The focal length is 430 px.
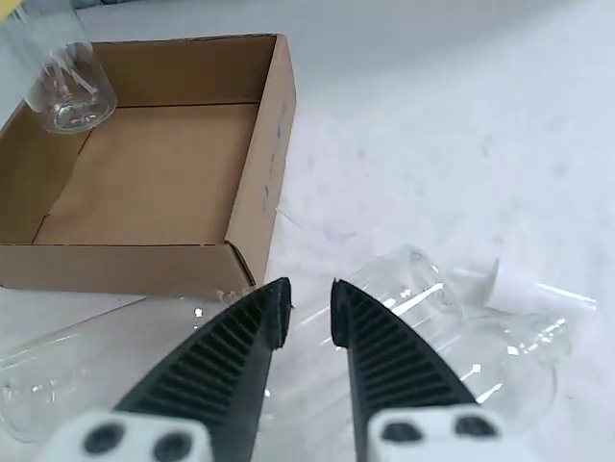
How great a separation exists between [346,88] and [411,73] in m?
0.052

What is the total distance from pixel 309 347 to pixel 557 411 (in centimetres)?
11.2

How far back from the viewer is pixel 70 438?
0.071 m

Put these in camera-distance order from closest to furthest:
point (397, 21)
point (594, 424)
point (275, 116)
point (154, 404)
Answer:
point (154, 404)
point (594, 424)
point (275, 116)
point (397, 21)

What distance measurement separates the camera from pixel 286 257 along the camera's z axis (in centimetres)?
24.3

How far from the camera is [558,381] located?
0.193 metres

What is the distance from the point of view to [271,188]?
0.250 meters

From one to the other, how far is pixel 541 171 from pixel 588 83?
0.339 ft

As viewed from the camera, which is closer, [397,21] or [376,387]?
[376,387]

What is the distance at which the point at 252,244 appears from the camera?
0.704ft

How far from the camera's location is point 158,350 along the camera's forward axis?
22.0 centimetres

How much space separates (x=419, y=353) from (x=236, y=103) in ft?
0.939

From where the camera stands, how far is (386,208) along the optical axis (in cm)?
25.8

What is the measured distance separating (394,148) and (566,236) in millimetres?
114

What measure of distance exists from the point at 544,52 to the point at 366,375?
1.125 ft

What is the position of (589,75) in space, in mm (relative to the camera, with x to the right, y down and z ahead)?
(201, -114, 318)

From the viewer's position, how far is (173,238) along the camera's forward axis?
0.271 meters

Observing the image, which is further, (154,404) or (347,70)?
(347,70)

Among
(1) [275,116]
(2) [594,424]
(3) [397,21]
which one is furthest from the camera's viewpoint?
(3) [397,21]

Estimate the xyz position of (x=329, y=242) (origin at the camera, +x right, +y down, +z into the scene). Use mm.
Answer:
(8, 6, 246)

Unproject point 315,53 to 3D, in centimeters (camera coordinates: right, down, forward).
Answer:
(0.0, -14.9, 36.4)

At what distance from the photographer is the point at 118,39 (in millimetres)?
412
